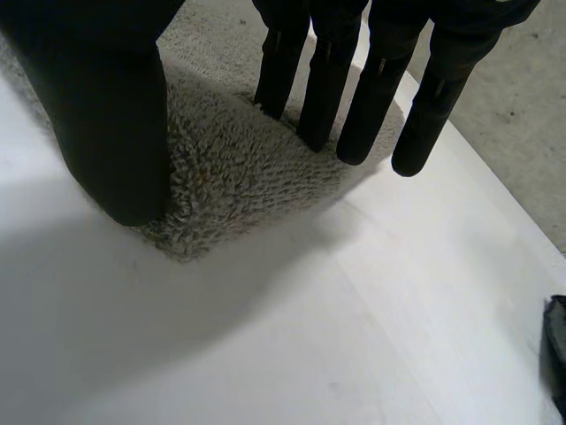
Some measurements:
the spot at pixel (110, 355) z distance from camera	99 mm
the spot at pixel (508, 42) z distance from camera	557 mm
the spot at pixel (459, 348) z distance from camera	210 mm
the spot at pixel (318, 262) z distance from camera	177 mm
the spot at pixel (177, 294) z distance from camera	122 mm
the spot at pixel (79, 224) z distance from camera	115 mm
